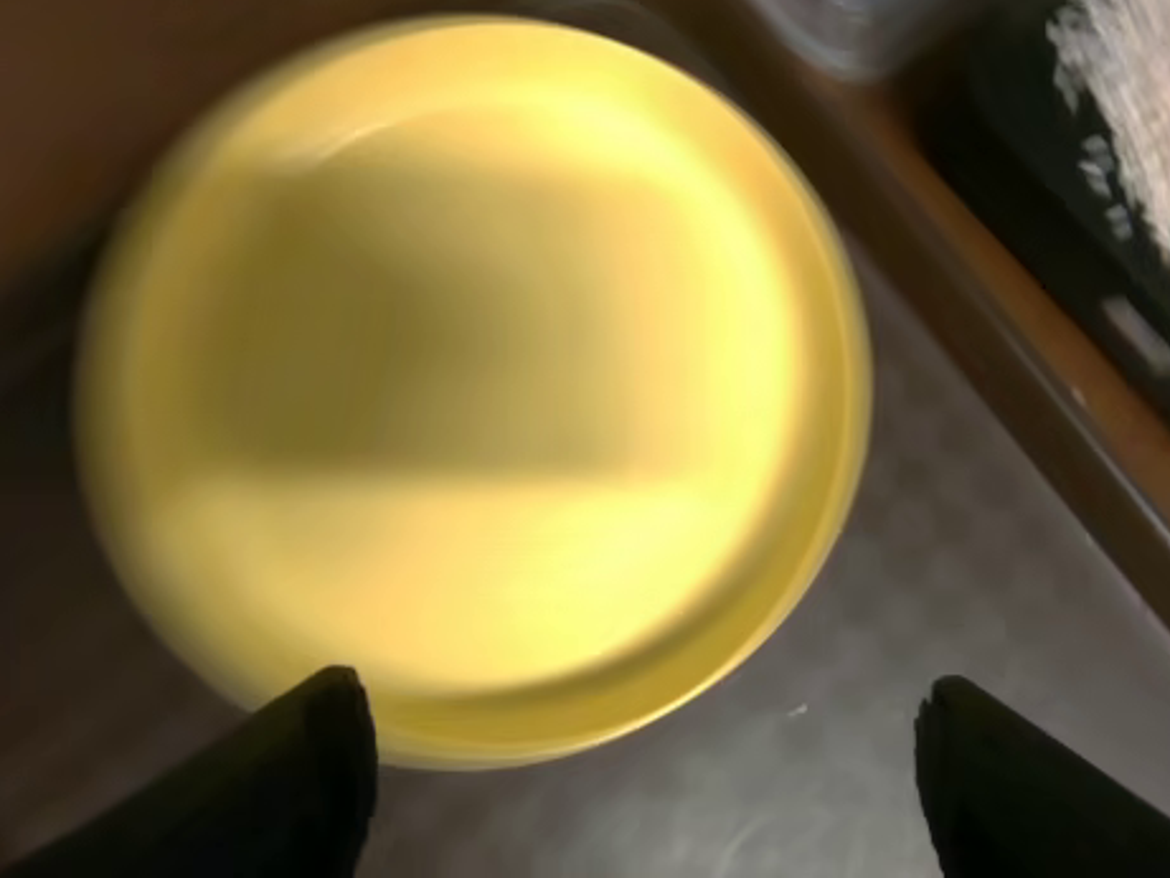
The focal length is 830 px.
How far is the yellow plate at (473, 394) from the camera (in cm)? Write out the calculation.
True size ≈ 20.1 cm
Edge pixels: (113, 254), (837, 527)
Size in pixels = √((837 − 113)² + (527 − 254)²) = 774 px
Distance = focal length × true size / size in pixels = 830 × 20.1 / 774 = 21.6 cm
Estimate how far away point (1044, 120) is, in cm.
24.4
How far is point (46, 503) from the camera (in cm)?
20.8
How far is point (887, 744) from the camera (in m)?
0.220
